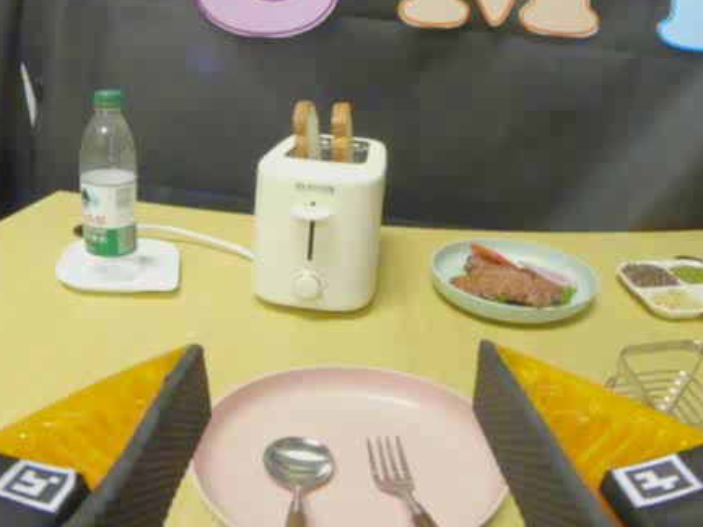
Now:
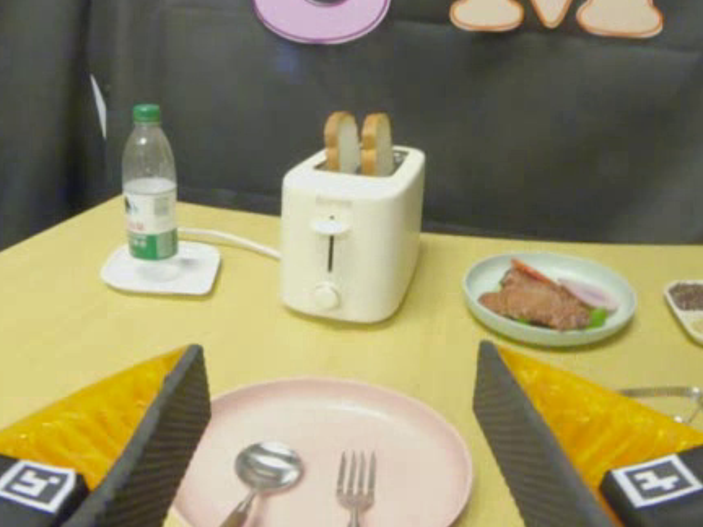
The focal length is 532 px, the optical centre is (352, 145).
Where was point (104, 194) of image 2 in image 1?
[38, 191]
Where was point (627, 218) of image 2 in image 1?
[564, 209]
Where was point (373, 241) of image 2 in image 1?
[352, 227]
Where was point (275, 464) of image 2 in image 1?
[307, 458]
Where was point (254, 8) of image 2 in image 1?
[197, 0]
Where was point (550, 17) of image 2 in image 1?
[494, 15]
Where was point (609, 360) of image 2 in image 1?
[582, 334]
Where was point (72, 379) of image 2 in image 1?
[51, 388]
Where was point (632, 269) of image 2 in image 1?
[583, 252]
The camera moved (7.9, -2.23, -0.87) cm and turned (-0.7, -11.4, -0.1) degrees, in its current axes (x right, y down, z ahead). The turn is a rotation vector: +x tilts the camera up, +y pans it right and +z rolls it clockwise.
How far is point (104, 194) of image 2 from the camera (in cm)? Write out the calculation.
In image 1: (38, 191)
Lens distortion: too large to triangulate
Estimated depth ≈ 97.6 cm
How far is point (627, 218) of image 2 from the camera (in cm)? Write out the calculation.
In image 1: (564, 209)
Lens distortion: too large to triangulate
Estimated depth ≈ 79.0 cm
